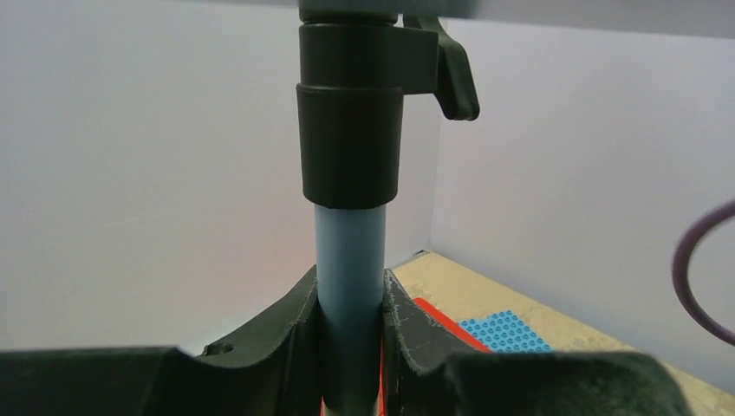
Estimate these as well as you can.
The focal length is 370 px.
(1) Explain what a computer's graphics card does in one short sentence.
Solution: It produces the images shown on the screen.
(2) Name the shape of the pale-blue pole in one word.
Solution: Cylindrical
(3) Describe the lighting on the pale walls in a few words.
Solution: Soft and fairly even
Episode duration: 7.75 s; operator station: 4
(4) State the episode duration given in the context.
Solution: 7.75 seconds
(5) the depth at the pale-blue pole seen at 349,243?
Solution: Approx. 98 mm.
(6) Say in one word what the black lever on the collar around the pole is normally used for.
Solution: Tightening
